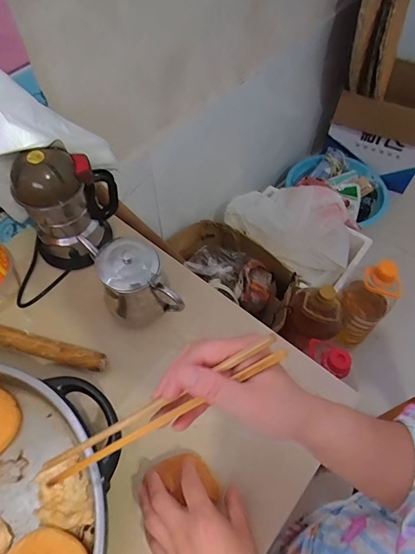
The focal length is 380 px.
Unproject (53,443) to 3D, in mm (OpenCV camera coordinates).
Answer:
(-179, 193, 435)

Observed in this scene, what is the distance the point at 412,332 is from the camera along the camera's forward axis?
1554 millimetres

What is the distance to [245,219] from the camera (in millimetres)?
1203

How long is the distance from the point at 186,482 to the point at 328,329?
27.76 inches

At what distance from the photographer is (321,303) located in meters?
0.974

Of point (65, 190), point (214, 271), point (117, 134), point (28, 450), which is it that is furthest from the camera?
point (214, 271)

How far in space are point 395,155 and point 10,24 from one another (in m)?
1.778

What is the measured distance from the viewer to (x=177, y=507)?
0.393 meters

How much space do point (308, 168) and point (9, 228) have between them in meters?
1.378

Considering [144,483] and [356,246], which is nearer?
[144,483]

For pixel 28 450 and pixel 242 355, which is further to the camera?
pixel 28 450

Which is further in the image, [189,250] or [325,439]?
[189,250]

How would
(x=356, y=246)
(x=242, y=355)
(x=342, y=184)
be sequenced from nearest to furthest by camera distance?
(x=242, y=355) → (x=356, y=246) → (x=342, y=184)

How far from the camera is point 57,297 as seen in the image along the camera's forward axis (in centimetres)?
62.8

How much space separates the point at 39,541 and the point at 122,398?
0.658 feet

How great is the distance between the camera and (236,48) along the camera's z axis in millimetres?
991

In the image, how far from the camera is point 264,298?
3.697 feet

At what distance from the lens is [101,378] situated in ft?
1.777

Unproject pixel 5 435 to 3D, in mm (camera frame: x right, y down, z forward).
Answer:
(-230, 180, 426)

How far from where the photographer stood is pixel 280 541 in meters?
0.519

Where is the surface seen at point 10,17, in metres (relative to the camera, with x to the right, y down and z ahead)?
(-0.248, -0.326, 0.472)

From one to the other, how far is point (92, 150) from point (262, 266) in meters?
0.672

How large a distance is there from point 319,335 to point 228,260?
1.279 feet
